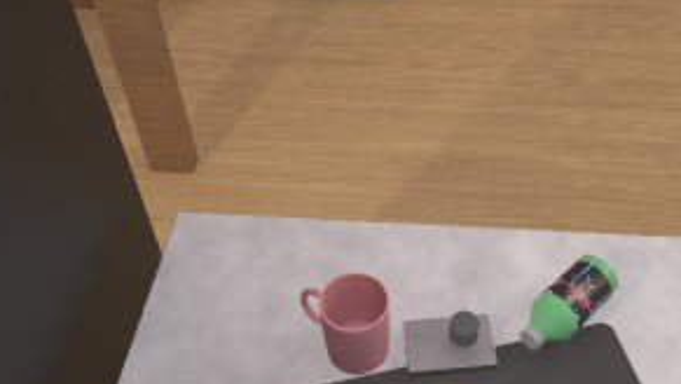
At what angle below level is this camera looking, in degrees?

48

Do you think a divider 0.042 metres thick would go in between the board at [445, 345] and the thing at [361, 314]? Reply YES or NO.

NO

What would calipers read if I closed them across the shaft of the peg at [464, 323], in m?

0.039

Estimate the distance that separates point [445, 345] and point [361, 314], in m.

0.121

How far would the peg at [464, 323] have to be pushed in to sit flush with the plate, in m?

0.027

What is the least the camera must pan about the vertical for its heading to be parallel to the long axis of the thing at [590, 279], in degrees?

53

